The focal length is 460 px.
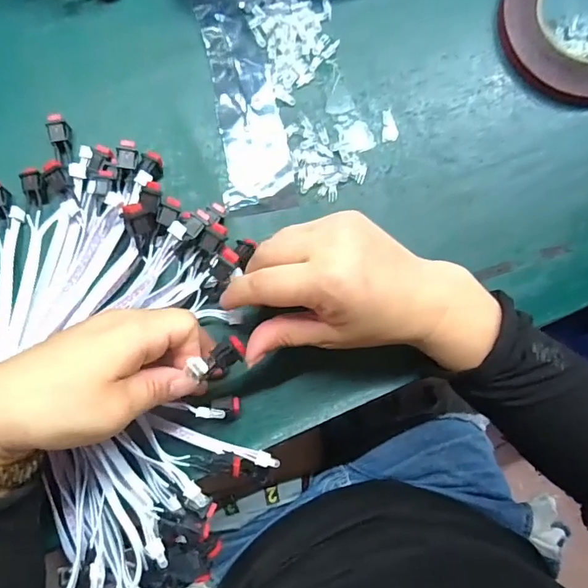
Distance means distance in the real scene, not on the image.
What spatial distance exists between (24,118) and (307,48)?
21.1 centimetres

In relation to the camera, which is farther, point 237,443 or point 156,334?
point 237,443

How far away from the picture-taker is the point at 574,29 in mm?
380

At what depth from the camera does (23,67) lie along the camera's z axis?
34.3 centimetres

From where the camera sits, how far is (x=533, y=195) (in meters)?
0.357

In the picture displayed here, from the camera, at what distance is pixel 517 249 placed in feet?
1.155

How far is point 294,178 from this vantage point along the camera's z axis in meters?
0.337

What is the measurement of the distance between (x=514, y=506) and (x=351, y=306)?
0.301m

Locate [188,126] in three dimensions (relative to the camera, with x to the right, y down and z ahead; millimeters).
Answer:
(-77, -119, 343)

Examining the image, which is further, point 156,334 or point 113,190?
point 113,190

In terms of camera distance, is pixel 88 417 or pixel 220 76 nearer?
pixel 88 417

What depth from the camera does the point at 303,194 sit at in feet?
1.110

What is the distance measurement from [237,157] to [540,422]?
27.6cm

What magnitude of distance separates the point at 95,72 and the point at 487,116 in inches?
11.38

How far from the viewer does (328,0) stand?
1.176 feet

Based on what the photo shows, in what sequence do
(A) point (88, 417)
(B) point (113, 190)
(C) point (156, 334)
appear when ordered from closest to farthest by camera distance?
1. (A) point (88, 417)
2. (C) point (156, 334)
3. (B) point (113, 190)

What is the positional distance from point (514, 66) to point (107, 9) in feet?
0.993

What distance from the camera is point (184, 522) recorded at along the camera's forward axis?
280 millimetres

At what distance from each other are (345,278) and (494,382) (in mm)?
118

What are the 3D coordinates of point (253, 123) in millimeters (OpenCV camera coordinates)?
(-29, -119, 341)

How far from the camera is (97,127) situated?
339mm

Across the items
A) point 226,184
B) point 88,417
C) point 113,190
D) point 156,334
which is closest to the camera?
point 88,417

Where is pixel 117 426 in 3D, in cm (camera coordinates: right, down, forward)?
(-8.6, 6.5, 21.8)
